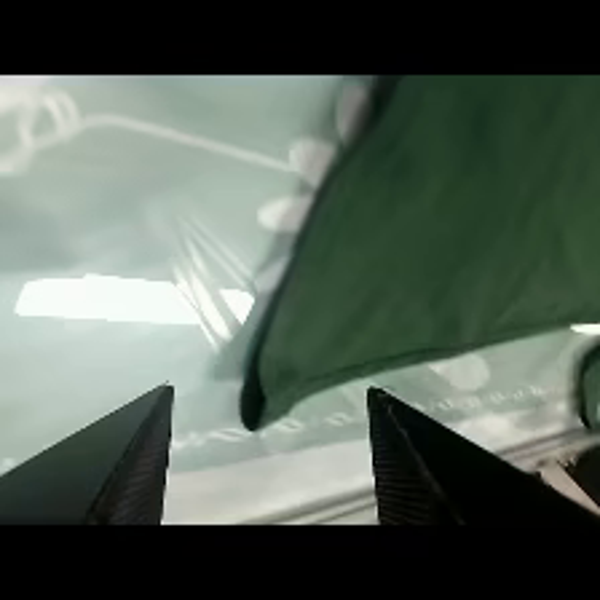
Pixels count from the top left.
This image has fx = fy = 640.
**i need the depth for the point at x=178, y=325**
20.4 centimeters.

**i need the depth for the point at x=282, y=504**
32.8 centimeters.

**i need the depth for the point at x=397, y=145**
21.4 centimeters.

